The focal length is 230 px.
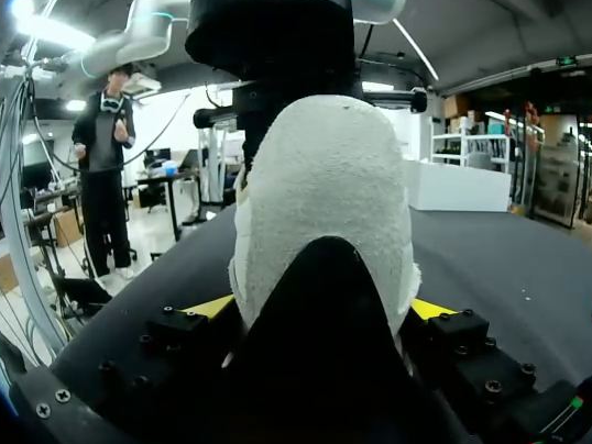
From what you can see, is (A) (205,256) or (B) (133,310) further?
(A) (205,256)

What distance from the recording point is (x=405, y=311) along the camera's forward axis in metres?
0.078

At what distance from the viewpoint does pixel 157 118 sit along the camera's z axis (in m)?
4.339

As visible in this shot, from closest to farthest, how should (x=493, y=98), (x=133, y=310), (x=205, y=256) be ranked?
(x=133, y=310) → (x=205, y=256) → (x=493, y=98)

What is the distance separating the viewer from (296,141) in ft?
0.230

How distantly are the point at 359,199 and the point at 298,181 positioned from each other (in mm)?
19

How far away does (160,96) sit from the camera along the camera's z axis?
4.192 meters

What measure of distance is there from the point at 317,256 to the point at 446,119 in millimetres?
5538

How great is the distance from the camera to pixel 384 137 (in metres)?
0.068

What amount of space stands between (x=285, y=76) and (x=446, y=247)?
252 mm

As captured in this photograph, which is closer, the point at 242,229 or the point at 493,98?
the point at 242,229

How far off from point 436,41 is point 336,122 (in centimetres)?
460.7

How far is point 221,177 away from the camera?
7.070 feet

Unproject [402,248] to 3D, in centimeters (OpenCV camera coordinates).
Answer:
(3.5, 0.9, 7.1)

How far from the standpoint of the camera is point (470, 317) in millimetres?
64

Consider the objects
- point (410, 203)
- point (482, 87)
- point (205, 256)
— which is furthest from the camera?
point (482, 87)

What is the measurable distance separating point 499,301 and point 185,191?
2.631 meters

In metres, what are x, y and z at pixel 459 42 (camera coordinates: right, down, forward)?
(2.666, -3.086, 2.303)

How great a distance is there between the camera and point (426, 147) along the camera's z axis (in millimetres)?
4248

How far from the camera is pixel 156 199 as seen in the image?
3.742 meters

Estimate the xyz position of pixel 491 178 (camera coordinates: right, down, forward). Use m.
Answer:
(0.452, -0.101, 0.397)

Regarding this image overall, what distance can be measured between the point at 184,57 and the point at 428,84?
17.319ft

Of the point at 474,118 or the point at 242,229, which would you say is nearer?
the point at 242,229
